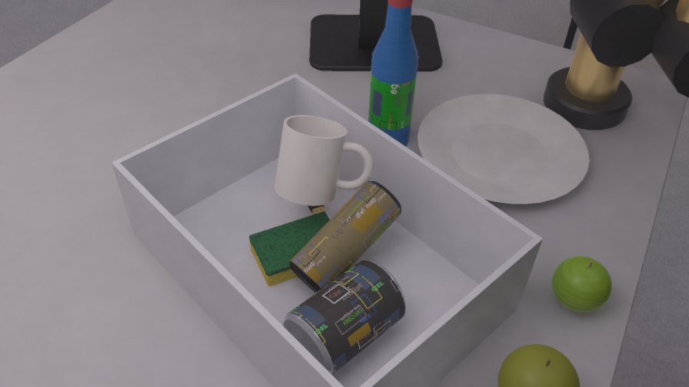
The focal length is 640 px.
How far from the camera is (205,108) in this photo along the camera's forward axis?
96.3cm

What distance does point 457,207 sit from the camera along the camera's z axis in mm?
695

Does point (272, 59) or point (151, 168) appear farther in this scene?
point (272, 59)

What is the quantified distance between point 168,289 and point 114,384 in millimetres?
122

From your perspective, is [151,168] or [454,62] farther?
[454,62]

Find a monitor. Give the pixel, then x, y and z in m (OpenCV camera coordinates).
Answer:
[356,49], at (0.020, -0.241, 1.070)

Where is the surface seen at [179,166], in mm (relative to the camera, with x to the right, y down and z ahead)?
(-196, -32, 760)

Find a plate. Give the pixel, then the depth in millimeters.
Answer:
(504,148), 904 millimeters

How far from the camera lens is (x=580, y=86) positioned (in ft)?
3.054

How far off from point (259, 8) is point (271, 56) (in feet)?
0.543

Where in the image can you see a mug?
(315,160)

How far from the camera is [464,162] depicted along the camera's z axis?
34.71 inches

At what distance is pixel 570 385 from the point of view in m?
0.581

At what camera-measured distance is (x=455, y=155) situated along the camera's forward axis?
89.2 centimetres

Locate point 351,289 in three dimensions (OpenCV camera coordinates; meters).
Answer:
(0.007, 0.096, 0.633)

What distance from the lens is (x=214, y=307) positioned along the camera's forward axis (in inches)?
26.04

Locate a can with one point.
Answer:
(346,236)

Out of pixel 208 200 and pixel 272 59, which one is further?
pixel 272 59

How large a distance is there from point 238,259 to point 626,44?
579 mm

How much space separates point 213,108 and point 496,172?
42.6cm

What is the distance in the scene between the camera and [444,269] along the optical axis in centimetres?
74.8
